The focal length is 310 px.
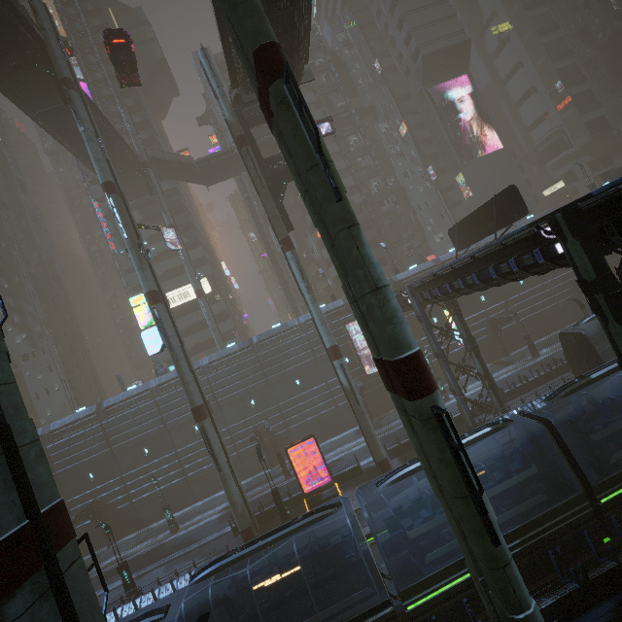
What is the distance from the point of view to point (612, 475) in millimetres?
11883

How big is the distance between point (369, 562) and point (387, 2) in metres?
74.1

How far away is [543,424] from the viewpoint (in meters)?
12.9

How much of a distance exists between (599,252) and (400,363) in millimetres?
7743

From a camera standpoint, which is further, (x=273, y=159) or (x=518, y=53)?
(x=518, y=53)

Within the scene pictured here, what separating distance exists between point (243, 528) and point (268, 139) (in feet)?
145

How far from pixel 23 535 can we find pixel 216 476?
29564 mm

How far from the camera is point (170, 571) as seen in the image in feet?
73.8

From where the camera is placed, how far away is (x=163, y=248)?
47.4 meters

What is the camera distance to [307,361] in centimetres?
3553

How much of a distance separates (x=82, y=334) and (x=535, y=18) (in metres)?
109

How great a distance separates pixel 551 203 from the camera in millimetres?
69375

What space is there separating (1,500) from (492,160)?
6531cm

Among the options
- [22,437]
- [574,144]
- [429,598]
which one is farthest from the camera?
[574,144]

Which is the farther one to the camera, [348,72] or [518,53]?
[518,53]

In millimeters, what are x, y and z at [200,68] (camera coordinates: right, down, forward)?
(-17657, -38814, 49781)

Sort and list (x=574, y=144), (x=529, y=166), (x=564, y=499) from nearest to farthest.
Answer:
(x=564, y=499)
(x=574, y=144)
(x=529, y=166)

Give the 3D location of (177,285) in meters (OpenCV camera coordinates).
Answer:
(-20.17, -3.89, 46.94)

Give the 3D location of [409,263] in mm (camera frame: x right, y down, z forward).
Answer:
(15473, -7393, 48781)

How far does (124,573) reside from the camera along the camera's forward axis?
21297mm

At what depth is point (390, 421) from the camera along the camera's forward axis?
32.6 meters

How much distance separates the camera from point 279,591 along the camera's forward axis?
1121 cm

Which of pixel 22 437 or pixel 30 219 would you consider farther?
pixel 30 219
